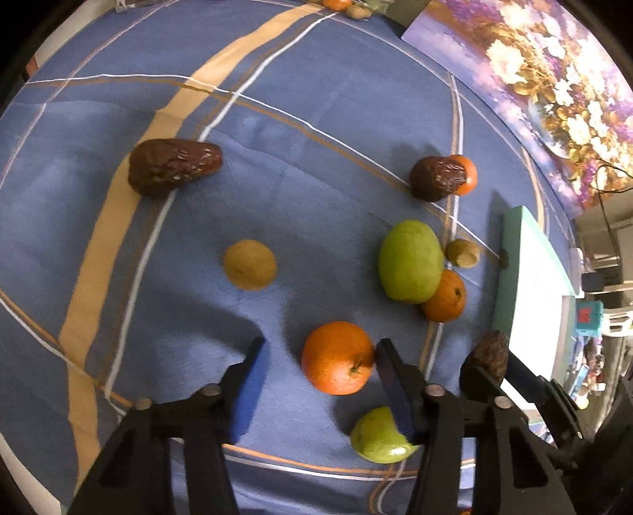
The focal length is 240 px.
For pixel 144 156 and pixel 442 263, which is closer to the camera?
pixel 144 156

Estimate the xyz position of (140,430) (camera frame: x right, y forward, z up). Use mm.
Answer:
(-55, 48, -47)

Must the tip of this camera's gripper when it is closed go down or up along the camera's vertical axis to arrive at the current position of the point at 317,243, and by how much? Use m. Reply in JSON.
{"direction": "up", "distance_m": 0.055}

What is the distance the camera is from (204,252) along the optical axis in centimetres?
11.8

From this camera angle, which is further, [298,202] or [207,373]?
[298,202]

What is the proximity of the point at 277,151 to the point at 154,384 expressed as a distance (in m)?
0.15

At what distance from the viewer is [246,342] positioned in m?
0.12

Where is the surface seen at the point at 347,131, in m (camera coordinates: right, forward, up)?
(0.020, 0.153, 0.107)

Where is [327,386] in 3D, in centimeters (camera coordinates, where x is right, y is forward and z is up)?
(0.3, 10.7, -5.1)

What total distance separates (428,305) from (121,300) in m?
0.18

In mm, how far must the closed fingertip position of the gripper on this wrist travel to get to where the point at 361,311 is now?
32

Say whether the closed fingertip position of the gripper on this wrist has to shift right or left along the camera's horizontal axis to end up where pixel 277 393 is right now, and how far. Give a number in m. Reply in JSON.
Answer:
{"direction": "left", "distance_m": 0.024}

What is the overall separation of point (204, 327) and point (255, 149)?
10.8 cm

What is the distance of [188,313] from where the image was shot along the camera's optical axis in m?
0.11

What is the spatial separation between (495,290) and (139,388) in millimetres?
294

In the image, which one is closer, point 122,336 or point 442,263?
point 122,336

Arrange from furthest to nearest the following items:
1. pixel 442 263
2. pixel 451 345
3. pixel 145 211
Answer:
1. pixel 451 345
2. pixel 442 263
3. pixel 145 211

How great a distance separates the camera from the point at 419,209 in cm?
16.7

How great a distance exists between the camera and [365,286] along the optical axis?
5.75 inches

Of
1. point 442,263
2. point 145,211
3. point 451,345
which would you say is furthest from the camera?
point 451,345

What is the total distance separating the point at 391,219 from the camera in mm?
157

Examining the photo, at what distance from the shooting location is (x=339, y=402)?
133 millimetres

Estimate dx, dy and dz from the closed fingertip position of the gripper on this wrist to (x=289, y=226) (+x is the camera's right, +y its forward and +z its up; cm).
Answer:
(-1.7, 0.4, 6.4)

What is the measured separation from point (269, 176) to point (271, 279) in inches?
2.51

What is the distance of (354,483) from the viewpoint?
128 millimetres

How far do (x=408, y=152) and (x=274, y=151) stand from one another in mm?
110

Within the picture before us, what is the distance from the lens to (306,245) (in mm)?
136
